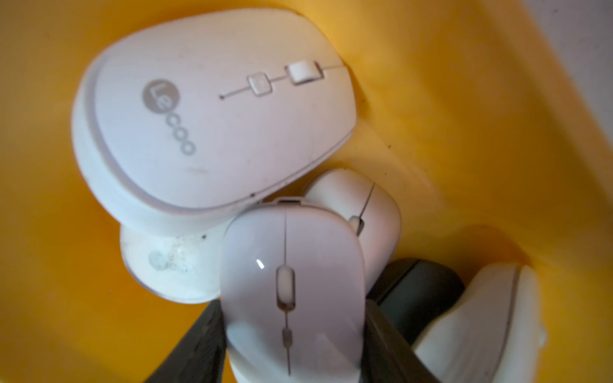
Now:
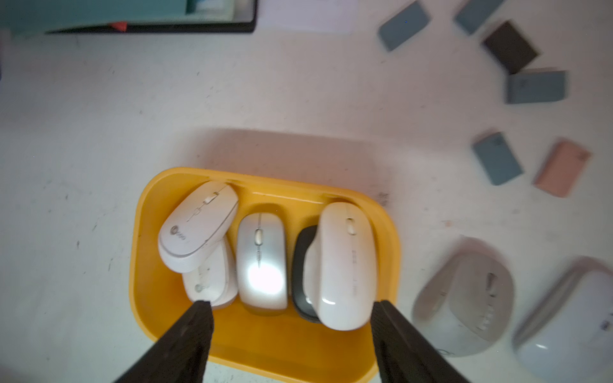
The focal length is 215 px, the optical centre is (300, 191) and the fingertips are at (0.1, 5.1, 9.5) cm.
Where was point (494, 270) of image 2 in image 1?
out of view
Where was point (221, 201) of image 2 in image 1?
[328, 104]
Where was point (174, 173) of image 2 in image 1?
out of view
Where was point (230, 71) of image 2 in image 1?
out of view
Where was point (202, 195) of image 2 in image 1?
[281, 45]
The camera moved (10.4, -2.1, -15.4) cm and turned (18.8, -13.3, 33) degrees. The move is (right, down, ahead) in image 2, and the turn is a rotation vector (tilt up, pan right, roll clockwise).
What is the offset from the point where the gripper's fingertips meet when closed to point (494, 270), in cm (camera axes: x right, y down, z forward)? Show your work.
Same point in image 1: out of view, so can't triangulate
Depth: about 21.1 cm
Right of the camera: about 19.2 cm
Down from the camera: about 7.3 cm
From the fingertips = (right, down, depth) - fingertips = (19.2, 7.3, 21.1) - (0.1, 5.1, 9.5) = (19.1, 2.2, 11.6) cm
If I closed now, would that point be between the fingertips? no
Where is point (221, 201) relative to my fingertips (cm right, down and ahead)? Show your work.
Same point in image 1: (328, 104)
Lens distortion: small
Without the rotation = (328, 104) rotated by (-18.8, 13.3, -33) degrees = (343, 159)
Shift in x = 343 - 221 = 122 px
Pixels from centre = 343 - 300 = 43 px
Depth = (focal length * move right - pixels from centre * move ahead) / shift = (215 * 10.4 - 43 * (-15.4)) / 122 = (2236 - (-662.2)) / 122 = 2898.2 / 122 = 23.8 cm
Right of the camera = (x - centre x) * depth / focal length = (221 - 300) * 23.8 / 215 = -8.7 cm
Down from the camera = (y - centre y) * depth / focal length = (201 - 191) * 23.8 / 215 = 1.1 cm
From the fingertips = (right, down, depth) - fingertips = (-8.7, 1.1, 23.8) - (0.1, 5.1, 9.5) = (-8.8, -4.0, 14.3) cm
If I closed now, would that point be between the fingertips? no
